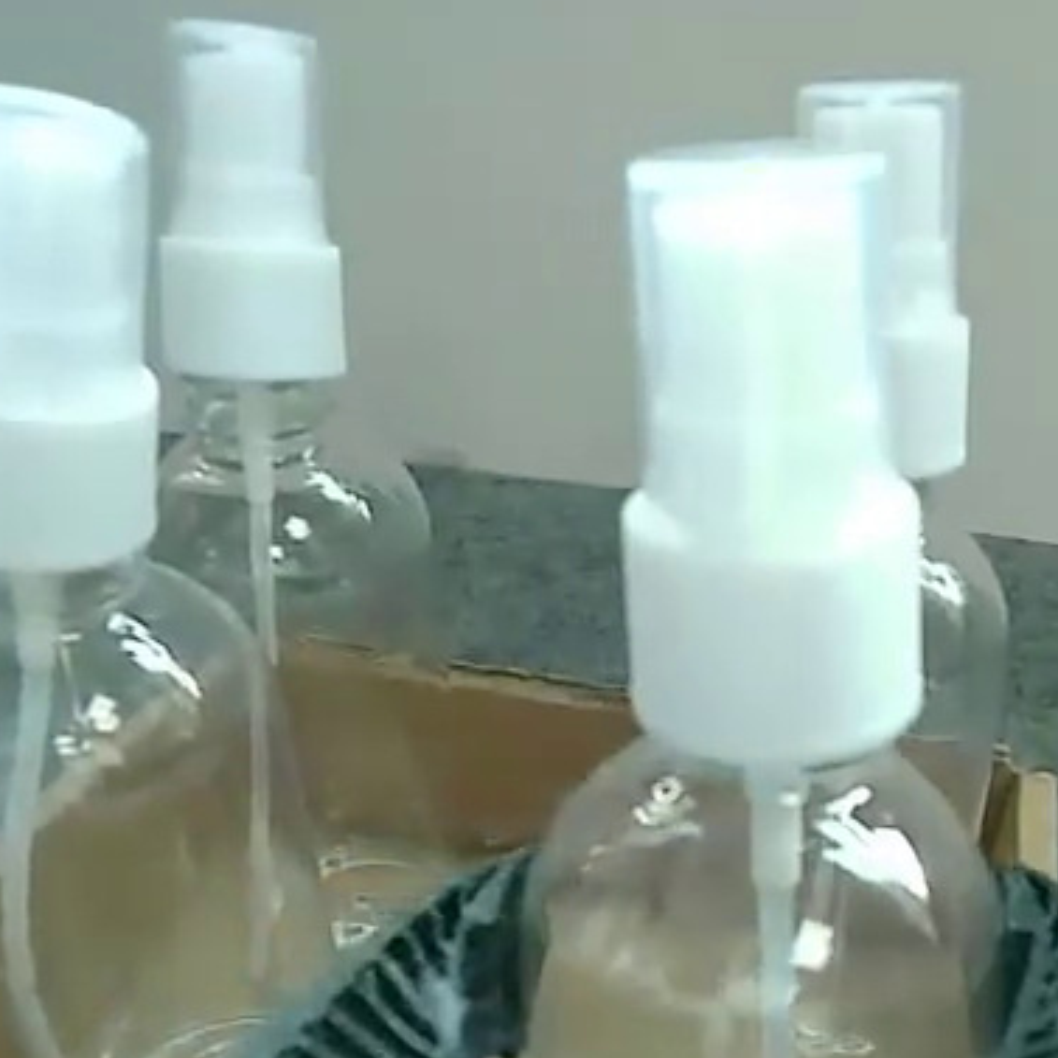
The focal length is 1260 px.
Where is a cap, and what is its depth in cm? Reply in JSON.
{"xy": [248, 259], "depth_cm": 15.4}
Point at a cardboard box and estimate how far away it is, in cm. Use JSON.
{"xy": [503, 742], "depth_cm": 23.0}
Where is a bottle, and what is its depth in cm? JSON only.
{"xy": [829, 994], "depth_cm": 10.2}
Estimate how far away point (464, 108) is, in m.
0.330
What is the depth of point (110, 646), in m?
0.136
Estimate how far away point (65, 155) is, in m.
0.112
